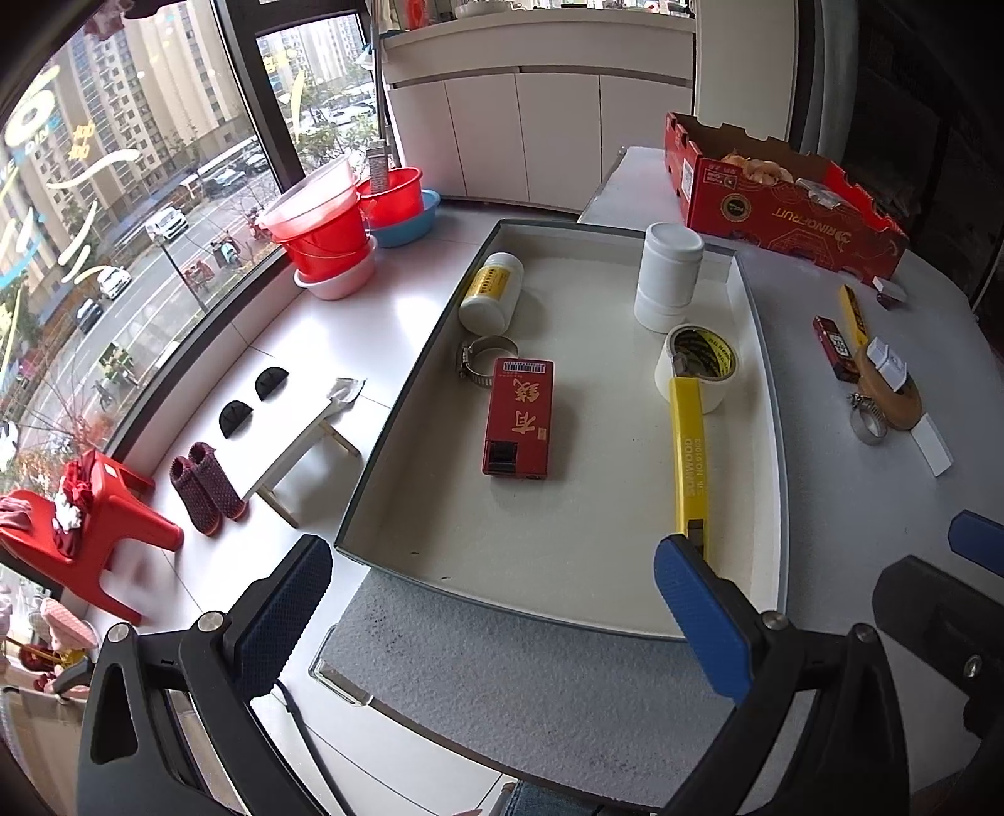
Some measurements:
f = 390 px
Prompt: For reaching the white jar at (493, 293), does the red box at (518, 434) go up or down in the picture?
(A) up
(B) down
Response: A

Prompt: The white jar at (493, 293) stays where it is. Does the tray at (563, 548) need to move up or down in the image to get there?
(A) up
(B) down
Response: A

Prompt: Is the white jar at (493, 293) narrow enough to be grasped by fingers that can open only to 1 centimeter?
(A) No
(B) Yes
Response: A

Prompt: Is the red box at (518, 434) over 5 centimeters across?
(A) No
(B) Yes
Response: A

